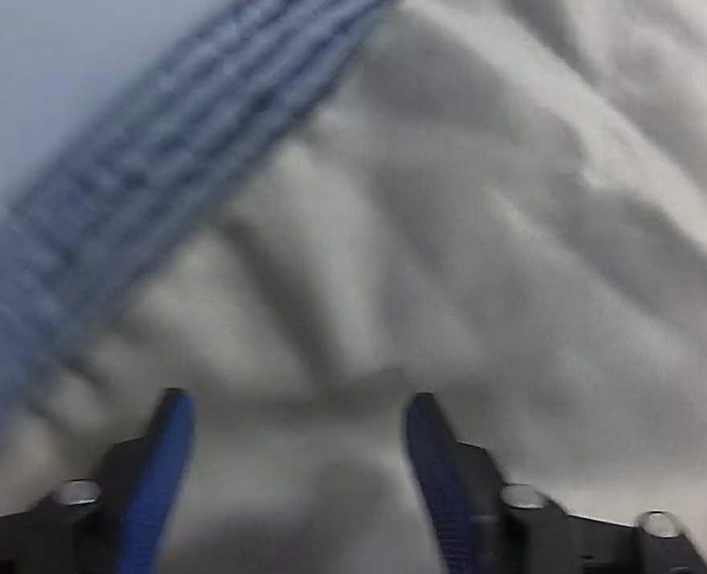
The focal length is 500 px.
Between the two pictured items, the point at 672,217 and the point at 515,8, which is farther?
the point at 515,8

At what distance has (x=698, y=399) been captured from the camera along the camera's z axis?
131 millimetres

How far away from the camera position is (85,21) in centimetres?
17.0

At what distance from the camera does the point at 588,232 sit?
16.2cm

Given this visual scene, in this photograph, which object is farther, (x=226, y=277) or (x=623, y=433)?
(x=226, y=277)

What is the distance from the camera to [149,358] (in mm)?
178

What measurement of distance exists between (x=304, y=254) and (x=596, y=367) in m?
0.111

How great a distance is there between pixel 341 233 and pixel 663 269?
0.394 feet

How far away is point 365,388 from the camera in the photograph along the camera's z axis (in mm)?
161

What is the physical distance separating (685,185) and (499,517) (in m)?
0.156

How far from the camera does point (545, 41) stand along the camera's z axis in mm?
197

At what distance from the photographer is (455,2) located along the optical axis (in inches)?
8.44

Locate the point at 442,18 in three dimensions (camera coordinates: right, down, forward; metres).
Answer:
(0.046, -0.126, 0.209)

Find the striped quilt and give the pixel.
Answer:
[161,146]

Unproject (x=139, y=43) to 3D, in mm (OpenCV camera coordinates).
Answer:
(-98, -115, 197)

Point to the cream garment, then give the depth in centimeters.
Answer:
[571,162], 17.3 centimeters

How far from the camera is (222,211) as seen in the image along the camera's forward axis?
0.196 meters

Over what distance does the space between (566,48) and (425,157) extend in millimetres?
92
